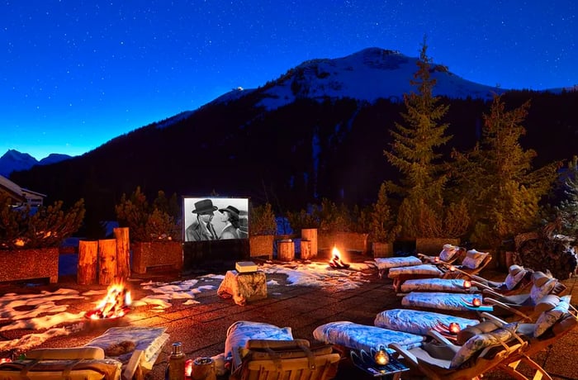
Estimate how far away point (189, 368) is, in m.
3.11
